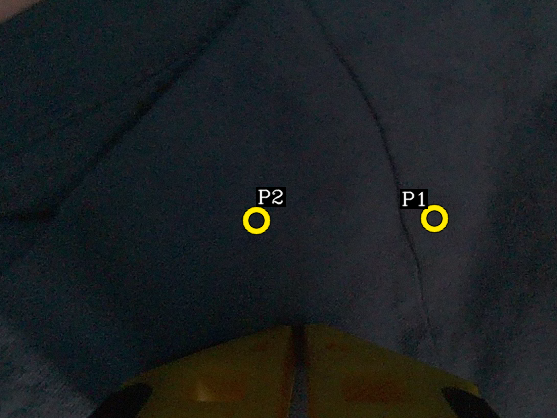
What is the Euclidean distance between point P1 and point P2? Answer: ~4.5 centimeters.
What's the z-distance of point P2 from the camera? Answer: ~8.4 centimeters.
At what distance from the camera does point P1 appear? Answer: ~9.7 centimeters.
